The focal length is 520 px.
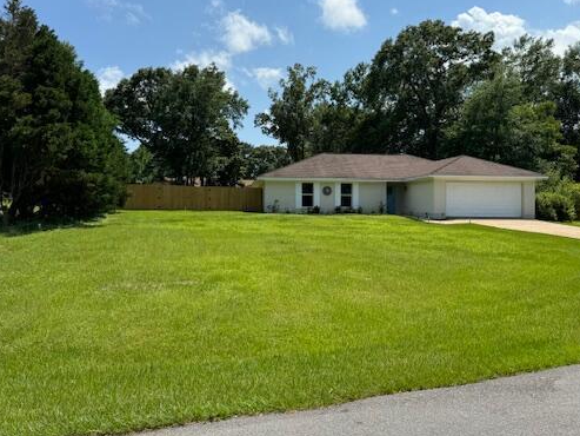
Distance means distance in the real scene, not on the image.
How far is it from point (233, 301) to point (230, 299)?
8cm

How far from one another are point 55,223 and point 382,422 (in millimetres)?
18584

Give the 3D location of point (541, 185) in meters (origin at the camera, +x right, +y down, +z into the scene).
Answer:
(14.28, -1.84, 29.32)

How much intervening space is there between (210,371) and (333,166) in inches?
1040

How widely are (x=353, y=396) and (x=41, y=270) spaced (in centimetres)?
721

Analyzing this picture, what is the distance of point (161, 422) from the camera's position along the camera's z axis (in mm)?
3534

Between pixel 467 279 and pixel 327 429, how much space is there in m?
6.43

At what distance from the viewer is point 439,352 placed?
5.09 metres

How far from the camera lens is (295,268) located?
996 centimetres

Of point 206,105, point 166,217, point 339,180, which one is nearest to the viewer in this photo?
point 166,217

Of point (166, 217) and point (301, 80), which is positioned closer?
point (166, 217)

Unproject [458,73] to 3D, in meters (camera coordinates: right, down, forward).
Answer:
(13.79, -11.82, 42.04)

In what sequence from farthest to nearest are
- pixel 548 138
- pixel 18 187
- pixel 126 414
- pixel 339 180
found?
pixel 548 138 > pixel 339 180 > pixel 18 187 > pixel 126 414

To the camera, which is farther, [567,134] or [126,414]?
[567,134]

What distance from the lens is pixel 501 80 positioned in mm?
32701

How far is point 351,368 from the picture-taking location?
4.62 meters

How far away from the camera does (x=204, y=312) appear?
6663 millimetres

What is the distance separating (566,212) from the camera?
1047 inches

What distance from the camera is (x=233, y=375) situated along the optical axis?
14.6 ft

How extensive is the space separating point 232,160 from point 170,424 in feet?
157

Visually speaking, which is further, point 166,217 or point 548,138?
point 548,138

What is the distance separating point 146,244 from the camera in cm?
1291

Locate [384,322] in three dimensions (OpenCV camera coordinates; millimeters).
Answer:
(1149, 1266, 6397)
